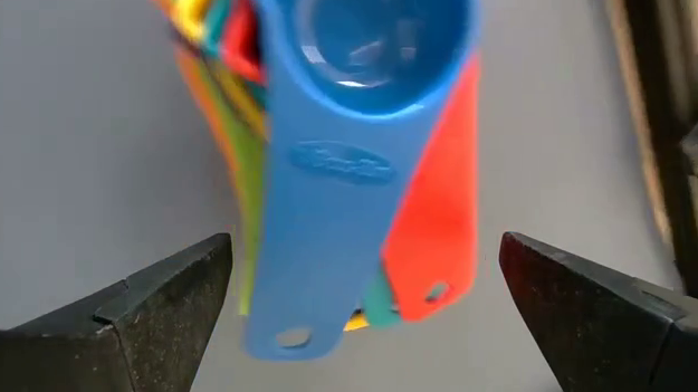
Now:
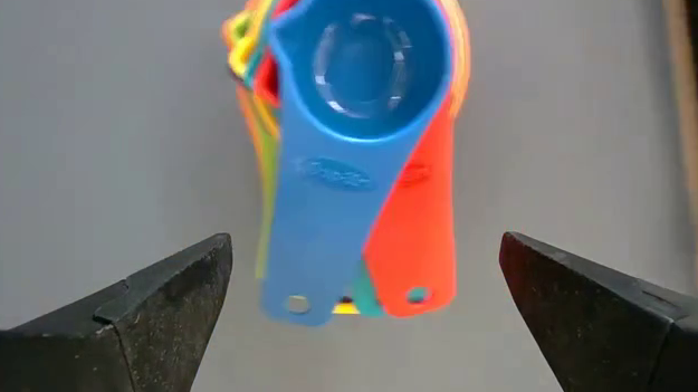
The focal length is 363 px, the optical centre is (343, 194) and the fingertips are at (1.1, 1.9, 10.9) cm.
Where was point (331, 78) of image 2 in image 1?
[322, 35]
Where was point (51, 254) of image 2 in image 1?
out of view
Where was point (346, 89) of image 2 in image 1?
[345, 49]
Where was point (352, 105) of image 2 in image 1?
[355, 71]
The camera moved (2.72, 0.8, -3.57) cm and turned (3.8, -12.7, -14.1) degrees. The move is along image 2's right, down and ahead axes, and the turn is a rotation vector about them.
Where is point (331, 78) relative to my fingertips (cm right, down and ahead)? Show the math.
In image 1: (322, 35)
Lens distortion: small
Without the rotation = (322, 35) rotated by (-3.8, 12.7, 14.1) degrees = (438, 69)
Shift in x = 438 - 331 = 107 px
Pixels from centre = 438 - 343 = 95 px
Depth = (focal length · move right - pixels from centre · move ahead) / shift = (363 · 2.72 - 95 · (-3.57)) / 107 = (987.36 - (-339.15)) / 107 = 1326.51 / 107 = 12.4 cm
Right of the camera = (x - centre x) · depth / focal length = (331 - 343) · 12.4 / 363 = -0.4 cm
Down from the camera = (y - centre y) · depth / focal length = (78 - 194) · 12.4 / 363 = -4.0 cm
Offset = (right, down, depth) - fingertips = (-0.4, -4.0, 12.4) - (1.1, 1.9, 10.9) = (-1.5, -5.9, 1.5) cm
Between the fingers? no
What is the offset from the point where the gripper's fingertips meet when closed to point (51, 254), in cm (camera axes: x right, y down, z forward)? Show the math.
In image 1: out of view, so can't triangulate
Depth ≈ 21.0 cm
Right of the camera ≈ -17.1 cm
Down from the camera ≈ 3.5 cm
Offset = (right, down, depth) - fingertips = (-17.1, 3.5, 21.0) - (1.1, 1.9, 10.9) = (-18.2, 1.6, 10.1) cm
Between the fingers? no
